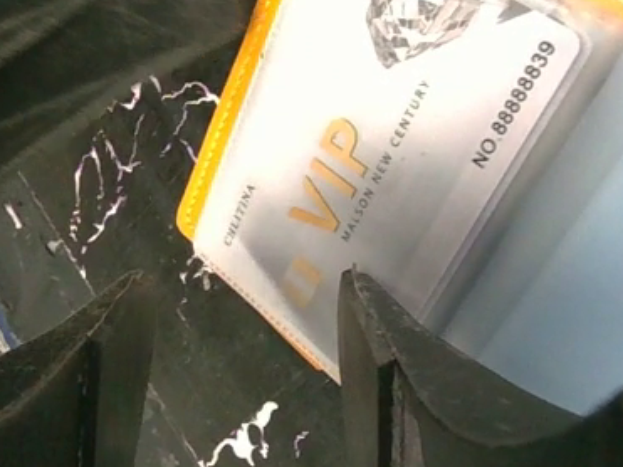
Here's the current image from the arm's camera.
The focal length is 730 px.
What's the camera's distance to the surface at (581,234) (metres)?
0.122 m.
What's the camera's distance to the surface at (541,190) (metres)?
0.127 m.
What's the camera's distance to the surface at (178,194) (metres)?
0.203 m.
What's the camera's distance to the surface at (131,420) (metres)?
0.122 m.
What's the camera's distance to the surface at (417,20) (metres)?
0.133 m.
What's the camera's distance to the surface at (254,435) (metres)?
0.205 m.
